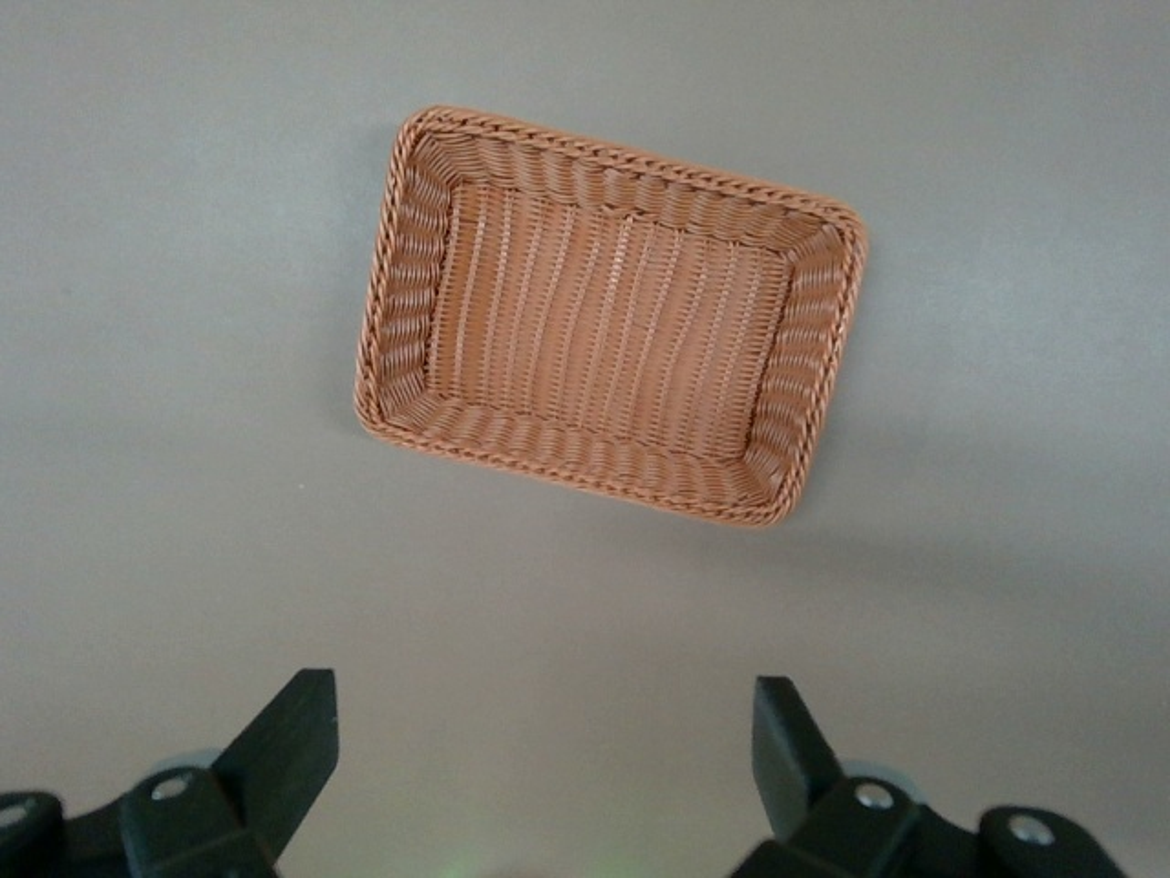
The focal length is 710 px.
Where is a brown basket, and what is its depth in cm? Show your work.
Pixel: (393, 275)
Edge pixels: (373, 263), (835, 375)
Apparent size = √((835 - 373)² + (375 - 263)²) = 475 px
Real size ≈ 34.4 cm
Distance from the camera = focal length × real size / apparent size = 710 × 34.4 / 475 = 51.4 cm
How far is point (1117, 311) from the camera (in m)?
0.565
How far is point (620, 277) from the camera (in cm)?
56.6
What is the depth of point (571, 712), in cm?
63.9
